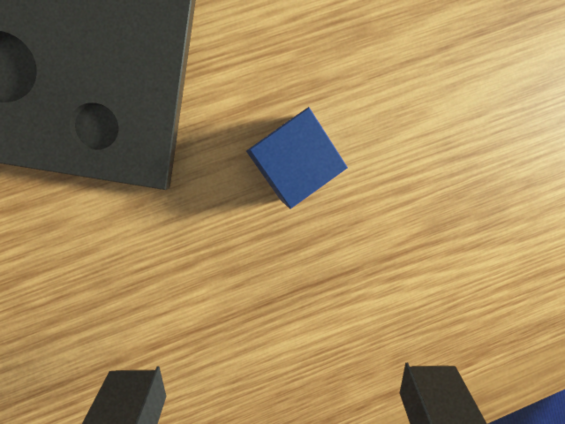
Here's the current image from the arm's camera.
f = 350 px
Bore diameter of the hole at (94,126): 18 mm
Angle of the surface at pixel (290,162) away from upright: 90°
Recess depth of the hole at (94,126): 5 mm
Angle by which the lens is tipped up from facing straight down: 12°
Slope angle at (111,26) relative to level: 0°
